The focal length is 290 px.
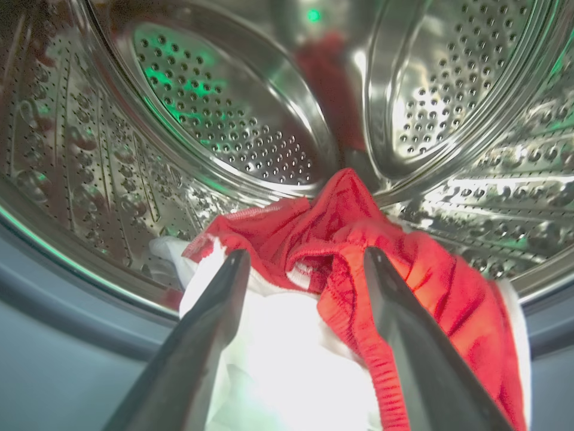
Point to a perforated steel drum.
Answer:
(222, 108)

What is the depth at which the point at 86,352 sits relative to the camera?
0.479 feet

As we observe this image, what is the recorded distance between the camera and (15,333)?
0.13 meters

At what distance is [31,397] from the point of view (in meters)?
0.12

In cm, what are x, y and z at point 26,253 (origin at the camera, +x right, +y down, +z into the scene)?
(-12.8, 1.9, 14.8)

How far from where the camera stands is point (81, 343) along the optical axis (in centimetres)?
14.6

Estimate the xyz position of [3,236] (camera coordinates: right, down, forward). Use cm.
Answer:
(-13.4, 1.0, 14.2)

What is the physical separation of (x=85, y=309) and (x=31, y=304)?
0.080 feet

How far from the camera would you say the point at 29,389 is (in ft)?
0.40

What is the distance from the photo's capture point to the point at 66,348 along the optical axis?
141mm

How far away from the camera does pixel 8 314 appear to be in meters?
0.13

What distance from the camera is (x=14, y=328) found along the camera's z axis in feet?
0.42
